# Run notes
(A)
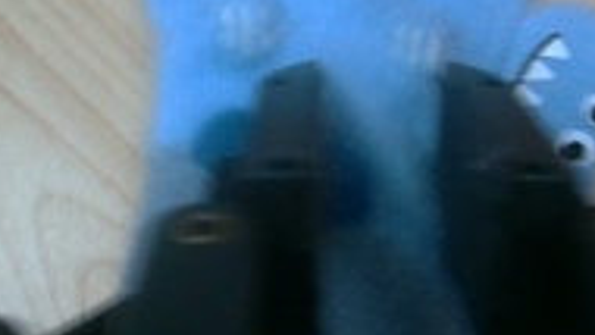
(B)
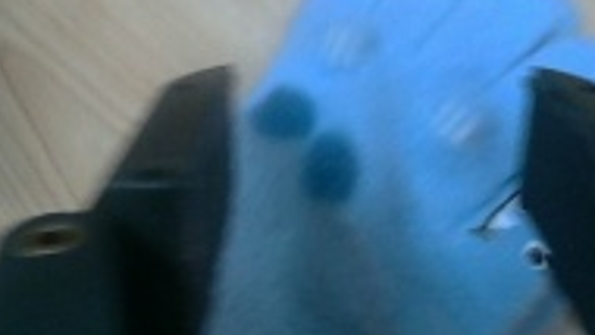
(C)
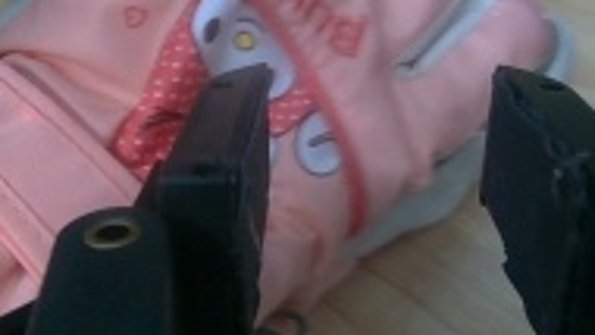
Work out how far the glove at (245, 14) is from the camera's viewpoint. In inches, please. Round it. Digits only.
5

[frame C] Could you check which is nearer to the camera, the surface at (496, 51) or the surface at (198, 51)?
surface at (198, 51)

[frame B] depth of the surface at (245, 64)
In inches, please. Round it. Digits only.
7

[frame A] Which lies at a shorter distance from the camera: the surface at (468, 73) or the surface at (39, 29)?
surface at (468, 73)

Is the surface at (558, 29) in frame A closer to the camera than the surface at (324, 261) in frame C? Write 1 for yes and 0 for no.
1

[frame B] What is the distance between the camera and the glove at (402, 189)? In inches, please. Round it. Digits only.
5

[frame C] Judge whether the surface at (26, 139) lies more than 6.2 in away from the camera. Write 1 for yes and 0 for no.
0

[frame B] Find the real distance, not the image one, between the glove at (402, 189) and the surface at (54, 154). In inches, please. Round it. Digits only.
3

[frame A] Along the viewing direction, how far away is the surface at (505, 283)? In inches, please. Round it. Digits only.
3

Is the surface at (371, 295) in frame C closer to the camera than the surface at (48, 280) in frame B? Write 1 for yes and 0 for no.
0

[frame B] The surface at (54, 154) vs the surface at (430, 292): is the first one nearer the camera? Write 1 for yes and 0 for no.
0

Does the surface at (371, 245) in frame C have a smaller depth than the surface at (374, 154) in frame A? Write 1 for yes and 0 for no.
0

